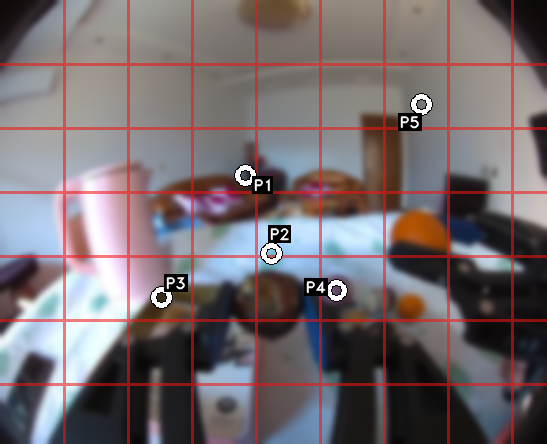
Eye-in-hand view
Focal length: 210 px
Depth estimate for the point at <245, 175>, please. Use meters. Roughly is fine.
4.6 meters
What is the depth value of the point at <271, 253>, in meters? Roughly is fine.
0.4 meters
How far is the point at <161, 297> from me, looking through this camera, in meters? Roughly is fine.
0.3 meters
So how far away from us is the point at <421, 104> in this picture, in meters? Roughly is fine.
2.3 meters
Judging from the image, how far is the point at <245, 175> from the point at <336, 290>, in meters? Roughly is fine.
4.6 meters
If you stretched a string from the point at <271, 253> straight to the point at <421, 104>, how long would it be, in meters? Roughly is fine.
3.8 meters
